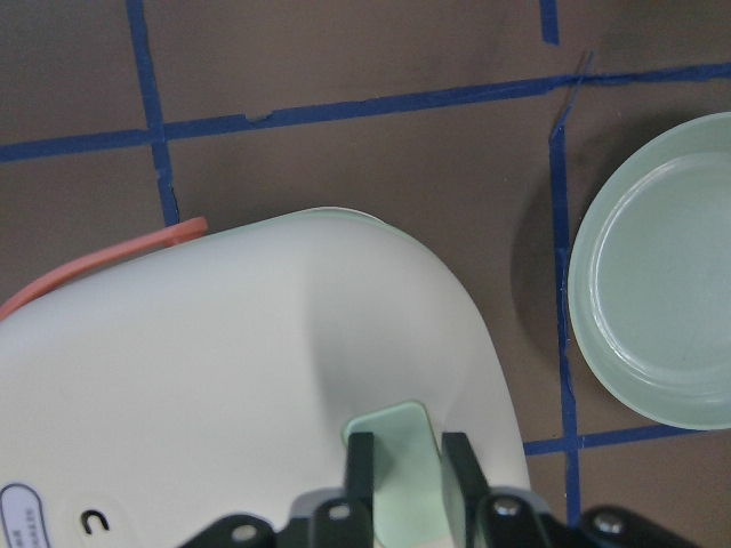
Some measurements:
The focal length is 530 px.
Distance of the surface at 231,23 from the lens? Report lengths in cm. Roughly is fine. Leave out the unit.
31

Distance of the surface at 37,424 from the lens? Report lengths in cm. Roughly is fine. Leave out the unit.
17

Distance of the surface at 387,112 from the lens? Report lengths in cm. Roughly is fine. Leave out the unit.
32

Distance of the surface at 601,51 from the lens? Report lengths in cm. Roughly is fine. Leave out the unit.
32

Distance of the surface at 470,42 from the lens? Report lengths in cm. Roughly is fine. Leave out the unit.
32

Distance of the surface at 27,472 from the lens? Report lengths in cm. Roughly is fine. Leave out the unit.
17

